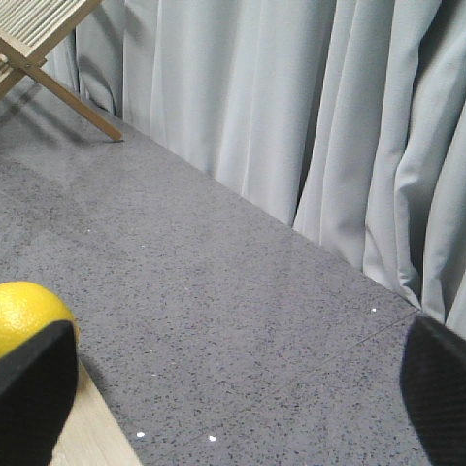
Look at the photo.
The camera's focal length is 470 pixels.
Query: How far is the lemon laterally from where the fingertips are in meters?
Result: 0.156 m left
